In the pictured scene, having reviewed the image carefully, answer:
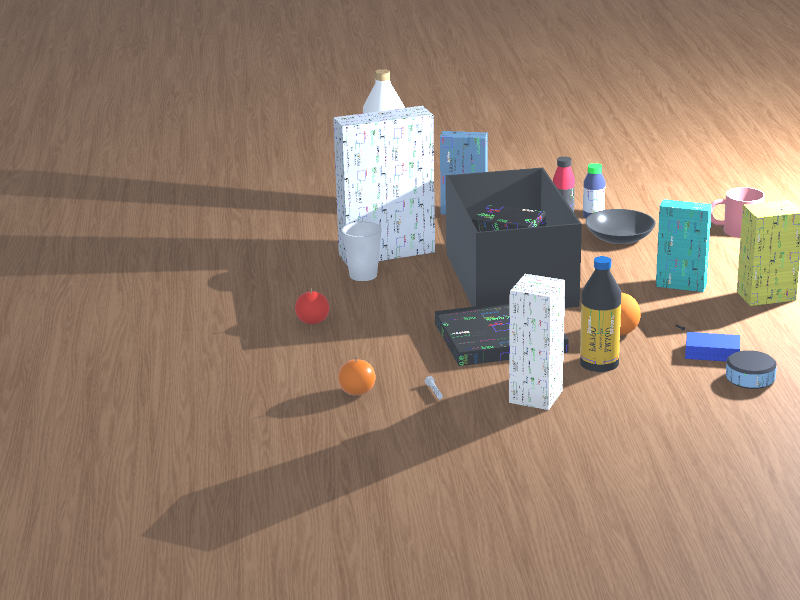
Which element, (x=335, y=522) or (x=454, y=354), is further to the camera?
(x=454, y=354)

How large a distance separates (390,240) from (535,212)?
0.335 meters

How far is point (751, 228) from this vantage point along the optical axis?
3.145m

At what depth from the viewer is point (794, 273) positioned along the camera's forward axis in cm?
318.4

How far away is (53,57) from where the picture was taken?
4730mm

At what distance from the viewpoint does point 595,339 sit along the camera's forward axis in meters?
2.942

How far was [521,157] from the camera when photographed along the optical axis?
393.7 cm

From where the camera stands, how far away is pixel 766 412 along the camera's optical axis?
2825mm

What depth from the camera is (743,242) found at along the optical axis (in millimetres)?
3190

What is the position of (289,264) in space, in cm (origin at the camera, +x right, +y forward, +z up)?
(-22.3, 341.4, 7.2)

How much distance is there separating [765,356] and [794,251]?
0.317 m

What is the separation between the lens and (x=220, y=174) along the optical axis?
387.9 centimetres

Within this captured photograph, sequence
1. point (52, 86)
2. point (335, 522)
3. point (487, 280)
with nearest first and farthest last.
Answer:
point (335, 522) < point (487, 280) < point (52, 86)

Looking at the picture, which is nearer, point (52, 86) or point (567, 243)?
point (567, 243)

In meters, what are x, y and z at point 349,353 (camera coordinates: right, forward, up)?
(-0.091, 3.053, -0.097)

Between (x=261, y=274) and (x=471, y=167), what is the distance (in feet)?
1.724

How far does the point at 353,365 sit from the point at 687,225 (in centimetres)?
74.7
